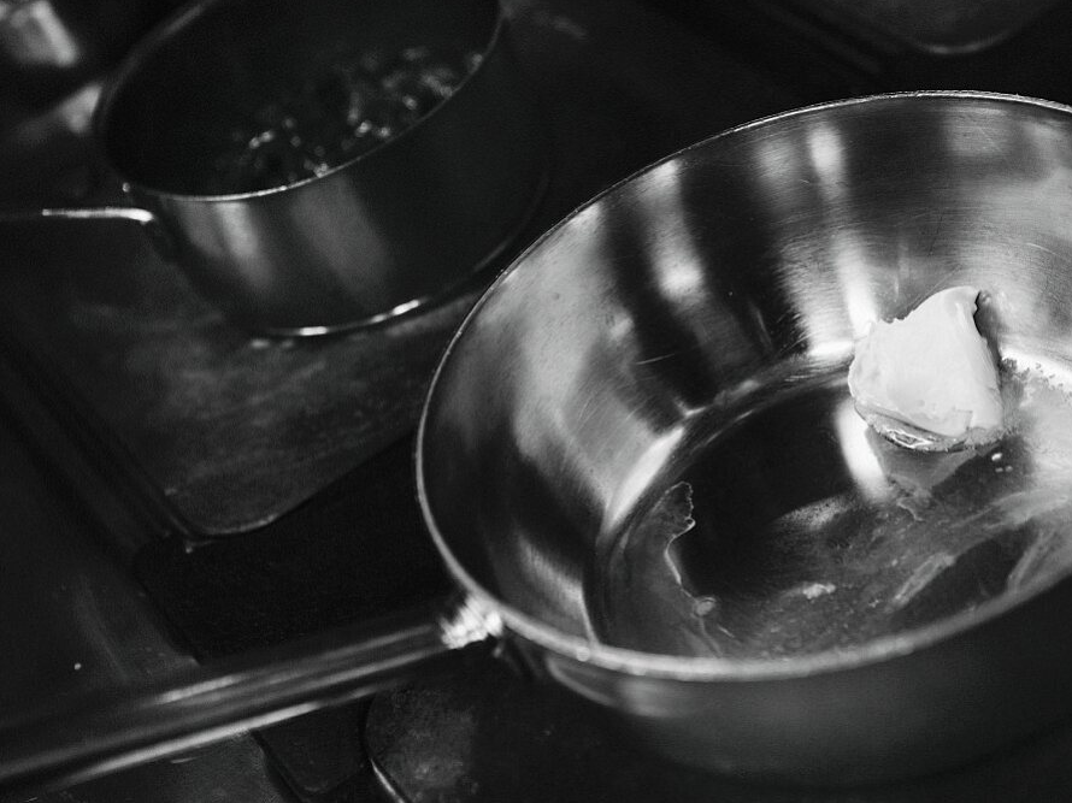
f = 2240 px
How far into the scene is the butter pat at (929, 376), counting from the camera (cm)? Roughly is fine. It's 65 cm away.
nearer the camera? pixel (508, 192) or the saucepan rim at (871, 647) The saucepan rim at (871, 647).
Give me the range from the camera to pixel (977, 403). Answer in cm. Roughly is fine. I'd estimate 65 cm.
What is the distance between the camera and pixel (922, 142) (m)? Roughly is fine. Approximately 0.68 m.
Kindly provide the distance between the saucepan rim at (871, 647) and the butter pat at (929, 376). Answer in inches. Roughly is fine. roughly 6 in
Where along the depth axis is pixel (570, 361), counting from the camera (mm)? Close to 694 mm.
